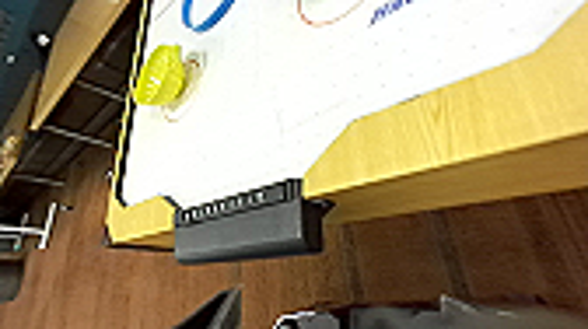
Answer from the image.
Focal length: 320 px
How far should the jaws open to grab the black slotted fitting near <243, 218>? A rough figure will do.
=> 7 centimetres
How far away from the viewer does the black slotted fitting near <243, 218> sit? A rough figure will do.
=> 34 centimetres
